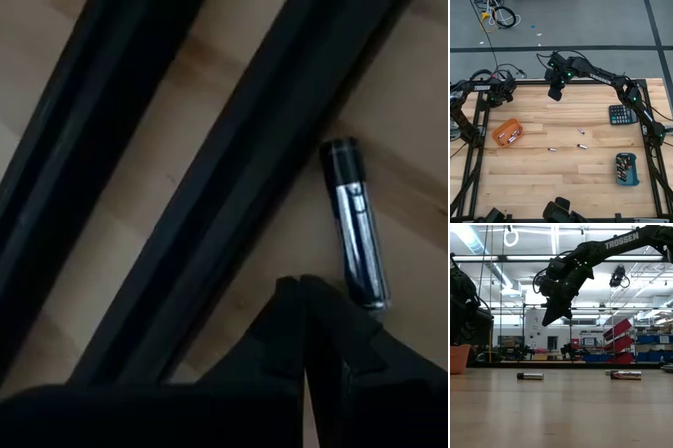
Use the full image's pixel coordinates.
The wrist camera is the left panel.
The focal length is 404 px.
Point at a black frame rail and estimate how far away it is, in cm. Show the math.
Location: (217, 198)
Opposite edges: (191, 163), (267, 211)
Size in the image = sqrt((267 - 191)**2 + (211 - 163)**2) = 90 px
Actual size ~ 2.2 cm
Distance = focal length * actual size / size in the image = 404 * 2.2 / 90 = 9.9 cm
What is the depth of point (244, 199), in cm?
9.7
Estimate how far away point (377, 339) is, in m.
0.07
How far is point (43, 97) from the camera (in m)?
0.12
